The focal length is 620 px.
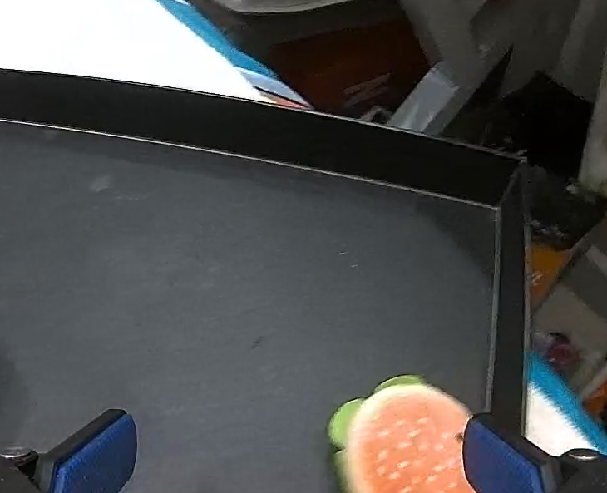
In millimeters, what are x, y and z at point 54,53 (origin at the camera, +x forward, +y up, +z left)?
(355, 123, 156)

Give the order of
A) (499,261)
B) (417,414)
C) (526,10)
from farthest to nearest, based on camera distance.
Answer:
(526,10) > (499,261) > (417,414)

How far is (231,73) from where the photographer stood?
0.330m

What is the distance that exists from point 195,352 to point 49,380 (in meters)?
0.061

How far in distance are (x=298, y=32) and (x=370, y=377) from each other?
33.9 cm

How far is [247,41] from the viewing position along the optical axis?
1.510ft

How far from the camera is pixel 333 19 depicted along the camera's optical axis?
499 millimetres

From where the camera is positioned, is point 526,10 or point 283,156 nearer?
point 283,156

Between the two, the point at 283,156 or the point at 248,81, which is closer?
the point at 283,156

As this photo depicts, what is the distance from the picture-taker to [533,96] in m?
0.695

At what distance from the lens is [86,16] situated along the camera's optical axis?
379 millimetres

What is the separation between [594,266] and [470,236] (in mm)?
643

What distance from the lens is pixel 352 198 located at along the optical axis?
29.0 cm

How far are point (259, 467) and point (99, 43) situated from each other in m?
0.277

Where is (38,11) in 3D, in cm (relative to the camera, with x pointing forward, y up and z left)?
(38.8, 16.8, 18.7)

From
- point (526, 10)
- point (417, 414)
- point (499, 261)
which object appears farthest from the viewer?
point (526, 10)

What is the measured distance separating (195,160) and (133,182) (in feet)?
0.106

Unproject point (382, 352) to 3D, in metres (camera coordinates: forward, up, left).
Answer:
(0.244, -0.042, -0.032)

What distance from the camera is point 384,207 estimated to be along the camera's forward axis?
11.32 inches

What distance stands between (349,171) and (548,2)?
0.476 meters

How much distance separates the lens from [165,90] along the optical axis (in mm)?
281

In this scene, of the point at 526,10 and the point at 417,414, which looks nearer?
the point at 417,414

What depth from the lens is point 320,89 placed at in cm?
65.8
